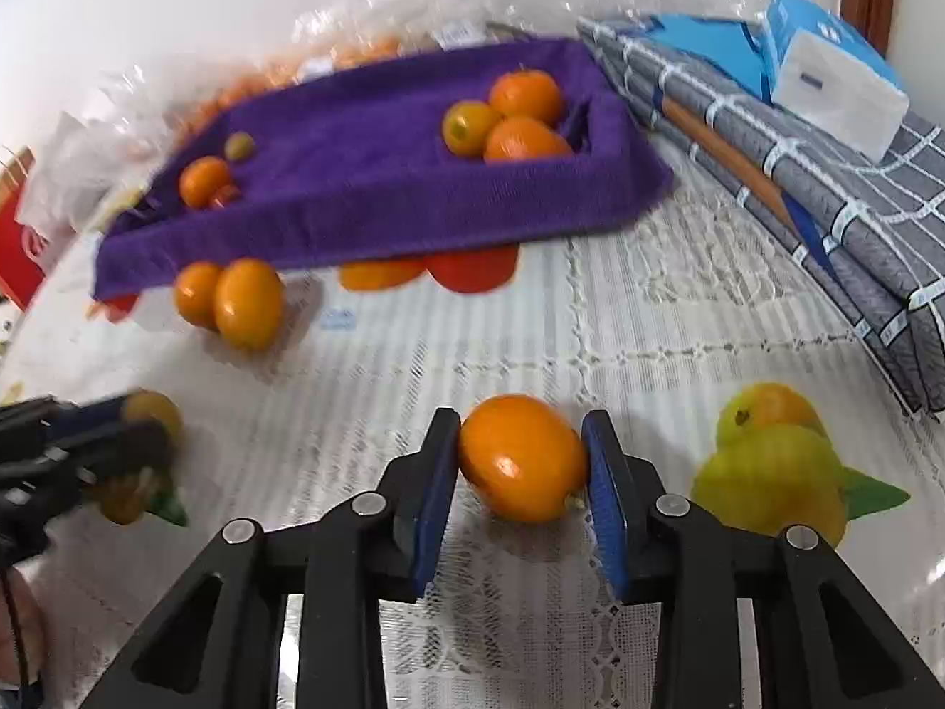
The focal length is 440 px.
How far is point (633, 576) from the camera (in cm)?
6.4
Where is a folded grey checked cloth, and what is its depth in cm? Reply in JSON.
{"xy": [871, 190], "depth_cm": 16.8}
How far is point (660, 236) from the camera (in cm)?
18.4
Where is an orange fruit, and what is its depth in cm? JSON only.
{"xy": [522, 457], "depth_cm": 9.9}
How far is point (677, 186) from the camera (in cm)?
20.8
